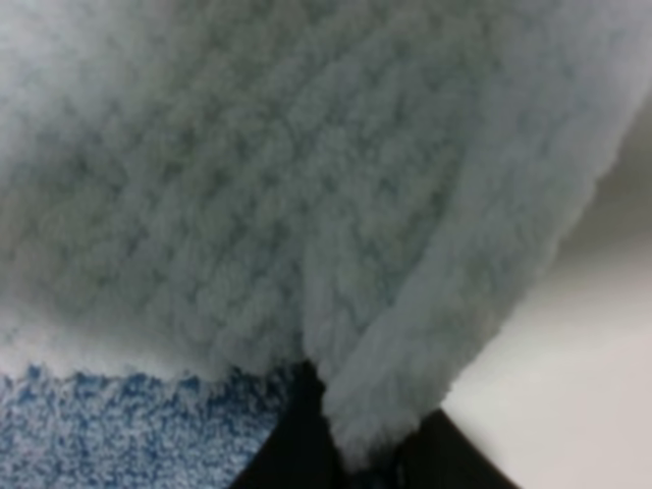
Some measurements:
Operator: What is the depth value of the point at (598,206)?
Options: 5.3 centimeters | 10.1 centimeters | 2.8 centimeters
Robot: 10.1 centimeters
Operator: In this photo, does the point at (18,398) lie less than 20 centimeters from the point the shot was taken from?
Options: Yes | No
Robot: Yes
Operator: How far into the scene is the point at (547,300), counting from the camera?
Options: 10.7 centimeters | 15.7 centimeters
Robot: 10.7 centimeters
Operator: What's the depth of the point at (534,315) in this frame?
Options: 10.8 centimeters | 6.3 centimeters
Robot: 10.8 centimeters
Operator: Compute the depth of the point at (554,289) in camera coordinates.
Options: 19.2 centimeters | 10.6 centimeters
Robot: 10.6 centimeters
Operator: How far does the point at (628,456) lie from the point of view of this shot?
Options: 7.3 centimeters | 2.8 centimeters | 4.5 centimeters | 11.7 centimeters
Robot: 11.7 centimeters
